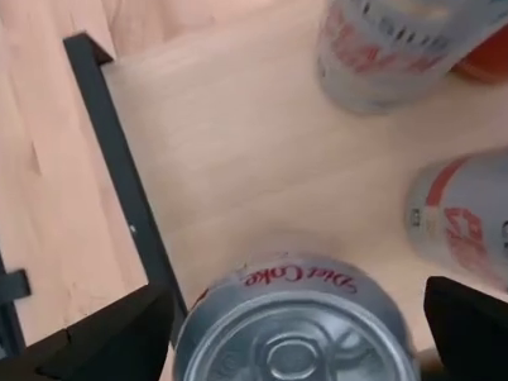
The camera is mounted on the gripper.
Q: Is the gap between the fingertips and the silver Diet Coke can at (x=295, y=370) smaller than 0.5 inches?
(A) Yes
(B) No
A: B
